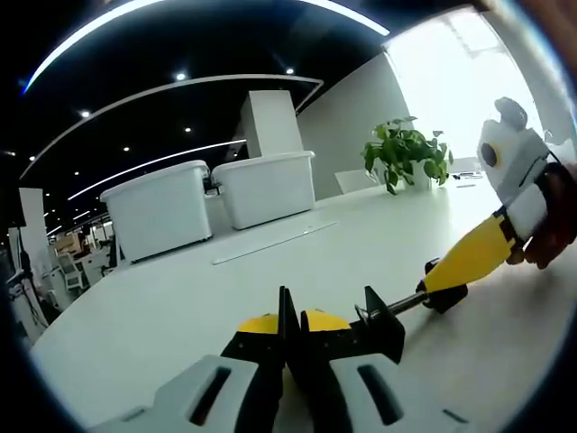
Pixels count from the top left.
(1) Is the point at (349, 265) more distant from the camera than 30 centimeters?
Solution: Nope.
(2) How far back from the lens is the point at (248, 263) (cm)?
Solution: 30.5 centimeters from the camera.
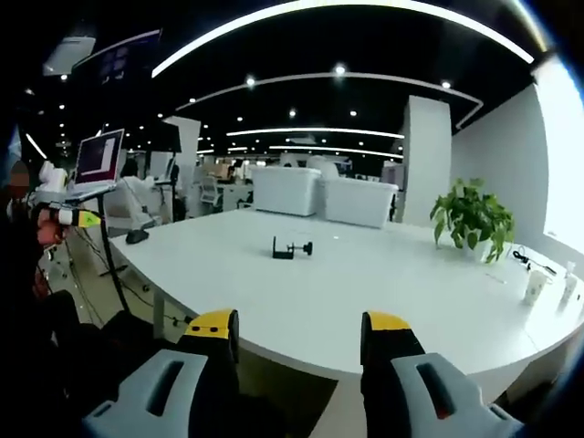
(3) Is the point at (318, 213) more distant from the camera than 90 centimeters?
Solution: Yep.
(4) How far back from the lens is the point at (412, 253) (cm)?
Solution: 60.6 centimeters from the camera.
